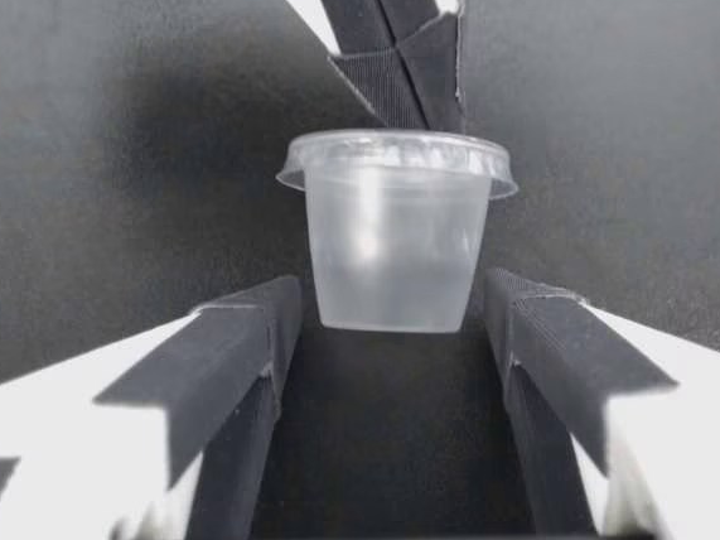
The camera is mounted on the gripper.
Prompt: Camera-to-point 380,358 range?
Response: about 15.7 cm

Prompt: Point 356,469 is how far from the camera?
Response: about 15.1 cm

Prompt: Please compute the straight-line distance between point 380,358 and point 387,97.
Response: about 5.5 cm

